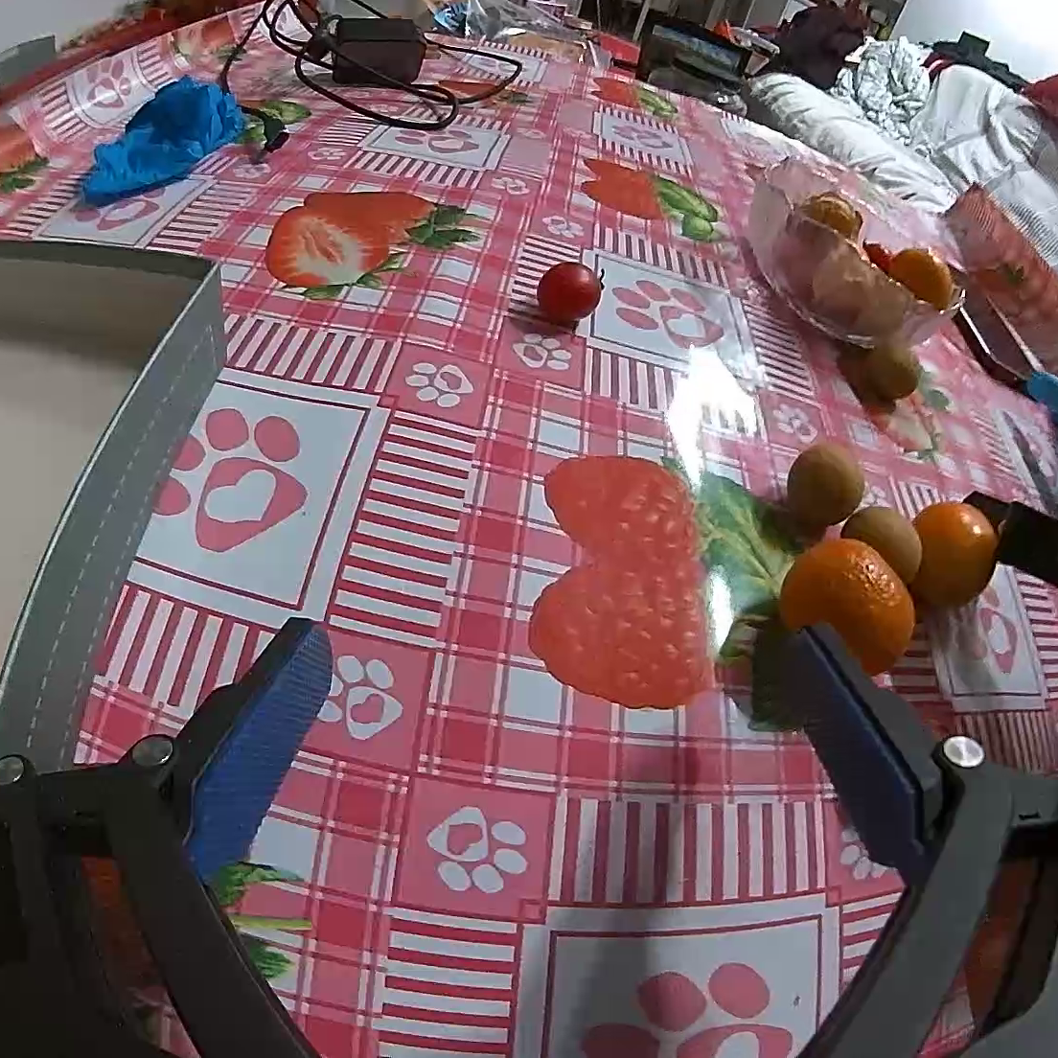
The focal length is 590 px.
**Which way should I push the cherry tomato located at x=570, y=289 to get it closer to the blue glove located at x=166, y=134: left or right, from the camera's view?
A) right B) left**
B

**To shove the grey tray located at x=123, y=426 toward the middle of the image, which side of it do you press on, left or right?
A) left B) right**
A

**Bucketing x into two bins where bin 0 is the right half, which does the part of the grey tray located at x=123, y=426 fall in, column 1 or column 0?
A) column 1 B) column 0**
A

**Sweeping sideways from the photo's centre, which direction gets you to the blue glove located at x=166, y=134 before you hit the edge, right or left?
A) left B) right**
A

